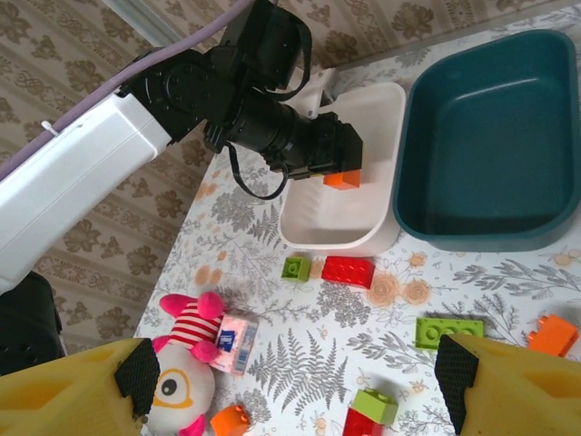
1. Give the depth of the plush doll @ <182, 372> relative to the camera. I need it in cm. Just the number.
47.8
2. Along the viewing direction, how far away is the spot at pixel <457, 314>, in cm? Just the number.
36.0
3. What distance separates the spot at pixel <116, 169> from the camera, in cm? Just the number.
27.3
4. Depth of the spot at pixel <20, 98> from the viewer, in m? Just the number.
0.612
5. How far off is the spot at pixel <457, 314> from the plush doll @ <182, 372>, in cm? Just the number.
35.7
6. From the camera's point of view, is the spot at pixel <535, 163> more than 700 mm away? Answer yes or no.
no
